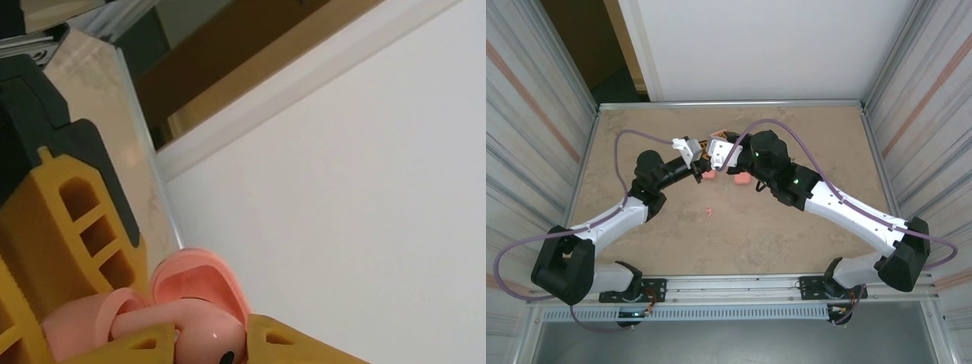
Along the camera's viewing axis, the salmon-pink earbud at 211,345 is 8.2 centimetres out.
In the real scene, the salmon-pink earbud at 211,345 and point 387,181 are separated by 55.6 centimetres, point to point.
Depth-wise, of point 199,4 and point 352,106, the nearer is point 352,106.
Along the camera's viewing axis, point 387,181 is 59.8 centimetres out.
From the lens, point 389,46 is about 61.6 centimetres away.
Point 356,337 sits 60.1 centimetres from the camera.
